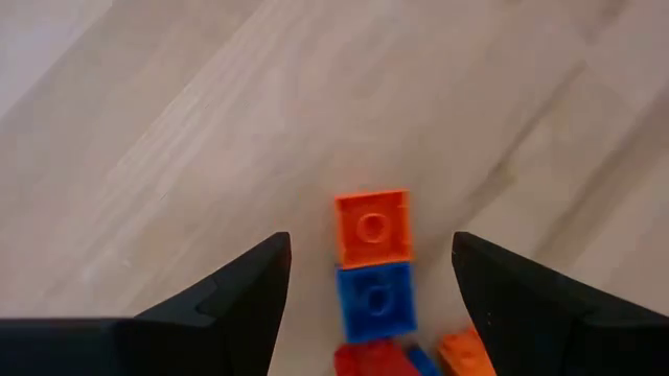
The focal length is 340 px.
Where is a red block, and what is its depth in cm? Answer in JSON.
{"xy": [374, 358], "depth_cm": 16.1}
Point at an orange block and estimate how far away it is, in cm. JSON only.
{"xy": [372, 213], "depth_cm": 15.9}
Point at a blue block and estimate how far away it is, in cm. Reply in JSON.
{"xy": [374, 286], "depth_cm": 15.5}
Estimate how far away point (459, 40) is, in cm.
18.2
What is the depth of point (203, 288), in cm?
6.7
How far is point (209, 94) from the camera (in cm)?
16.5
